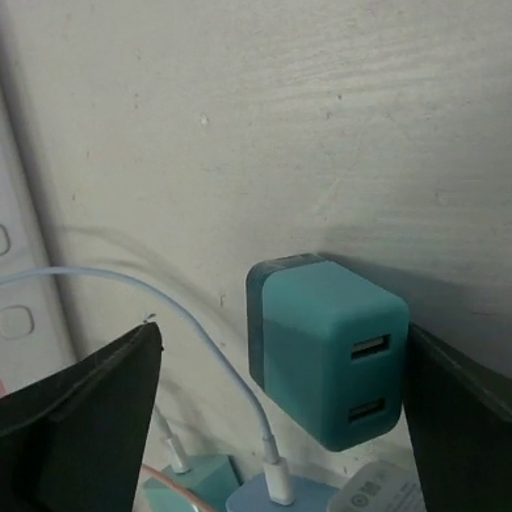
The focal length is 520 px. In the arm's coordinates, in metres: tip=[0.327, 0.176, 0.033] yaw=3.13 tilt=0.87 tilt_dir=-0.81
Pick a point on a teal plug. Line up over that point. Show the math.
Teal plug: at (327, 352)
Where the gripper would land: (277, 336)
Gap right in the picture: about 0.028 m
Gap up in the picture: about 0.009 m, after correcting for the viewing angle (in raw pixels, the point is below the landing spot)
Picture right, in the arm's axes = (cos(yaw), sin(yaw)) = (cos(3.13), sin(3.13)) = (-1.000, 0.012)
Picture up, in the arm's axes = (-sin(yaw), cos(yaw)) = (-0.012, -1.000)
Move = gap right * picture right + gap up * picture up = 0.028 * (-1.000, 0.012) + 0.009 * (-0.012, -1.000) = (-0.028, -0.009) m
Goal = tip + move = (0.327, 0.176) + (-0.028, -0.009) = (0.299, 0.167) m
Length of the move = sqrt((-0.028)^2 + (-0.009)^2) = 0.029 m
Already lined up (within 0.02 m)? 0.029 >= 0.02, so no
